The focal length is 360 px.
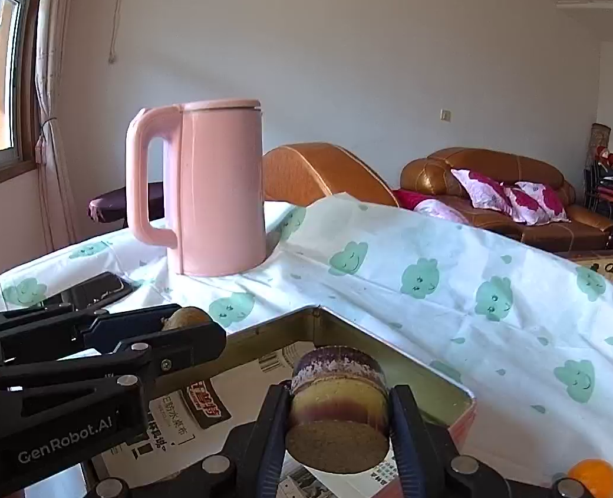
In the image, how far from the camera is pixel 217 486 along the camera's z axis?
0.07 meters

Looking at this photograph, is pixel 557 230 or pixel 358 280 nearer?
pixel 358 280

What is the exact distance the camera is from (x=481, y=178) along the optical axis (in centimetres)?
240.6

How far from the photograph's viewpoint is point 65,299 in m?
0.36

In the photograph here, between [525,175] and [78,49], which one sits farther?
[525,175]

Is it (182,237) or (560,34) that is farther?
(560,34)

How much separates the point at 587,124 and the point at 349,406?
4.95m

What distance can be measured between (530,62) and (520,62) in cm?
17.4

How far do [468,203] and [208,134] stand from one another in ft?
7.51

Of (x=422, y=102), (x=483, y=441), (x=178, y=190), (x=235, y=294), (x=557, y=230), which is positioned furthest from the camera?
(x=422, y=102)

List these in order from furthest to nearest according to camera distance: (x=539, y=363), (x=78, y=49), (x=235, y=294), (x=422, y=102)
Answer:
(x=422, y=102)
(x=78, y=49)
(x=235, y=294)
(x=539, y=363)

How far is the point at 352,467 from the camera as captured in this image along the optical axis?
0.10 meters

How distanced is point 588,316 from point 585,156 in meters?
4.58

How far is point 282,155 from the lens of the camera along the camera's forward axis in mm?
1612

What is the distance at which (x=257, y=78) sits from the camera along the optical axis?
2.24m

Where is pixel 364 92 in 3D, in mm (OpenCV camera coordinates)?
(404, -1178, 2494)

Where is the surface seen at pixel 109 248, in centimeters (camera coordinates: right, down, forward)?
(-28.0, -1.0, 46.3)

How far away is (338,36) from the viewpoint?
2.30 meters

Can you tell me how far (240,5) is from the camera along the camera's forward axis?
2.03 metres

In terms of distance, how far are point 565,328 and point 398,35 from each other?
2.77 meters

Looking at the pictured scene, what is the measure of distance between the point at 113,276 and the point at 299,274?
240 mm

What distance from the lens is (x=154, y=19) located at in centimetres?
188.1

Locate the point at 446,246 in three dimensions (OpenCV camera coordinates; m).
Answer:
(0.175, -0.007, 0.433)
